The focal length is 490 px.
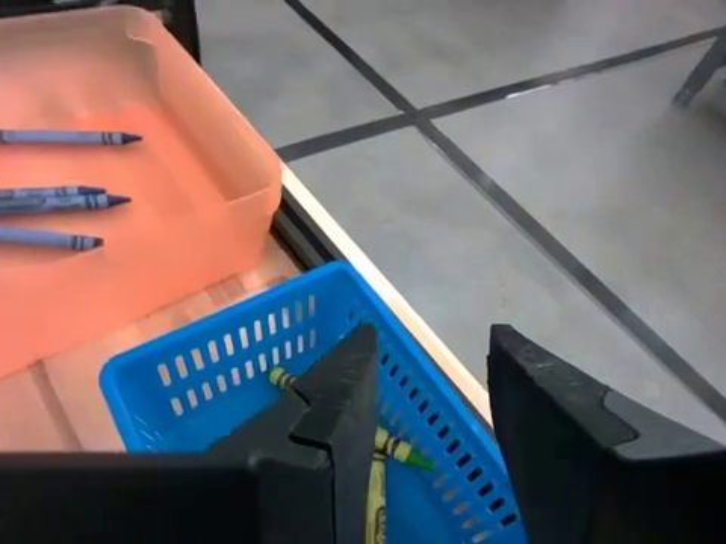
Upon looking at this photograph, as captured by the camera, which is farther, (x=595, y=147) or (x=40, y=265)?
(x=595, y=147)

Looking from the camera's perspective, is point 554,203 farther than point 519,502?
Yes

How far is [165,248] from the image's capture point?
0.775ft

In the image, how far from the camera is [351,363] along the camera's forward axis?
0.084 metres

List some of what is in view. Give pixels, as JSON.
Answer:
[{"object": "blue bin", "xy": [294, 363]}]

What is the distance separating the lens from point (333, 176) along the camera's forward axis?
5.198ft

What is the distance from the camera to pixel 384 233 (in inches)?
57.67

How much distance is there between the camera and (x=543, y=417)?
0.075 m

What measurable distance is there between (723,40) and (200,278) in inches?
106.70

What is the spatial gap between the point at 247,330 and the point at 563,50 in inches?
105.81

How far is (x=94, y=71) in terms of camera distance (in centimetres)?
34.1

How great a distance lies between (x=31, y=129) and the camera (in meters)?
0.328

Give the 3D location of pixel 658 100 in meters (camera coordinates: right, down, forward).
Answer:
(1.428, -0.829, 2.260)

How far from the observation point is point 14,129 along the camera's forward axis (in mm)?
318

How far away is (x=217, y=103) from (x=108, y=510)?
0.909ft

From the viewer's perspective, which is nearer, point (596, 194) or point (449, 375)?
point (449, 375)

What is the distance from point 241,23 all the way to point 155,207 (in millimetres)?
2065

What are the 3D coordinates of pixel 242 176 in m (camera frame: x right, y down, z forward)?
(-0.067, -0.054, 0.284)
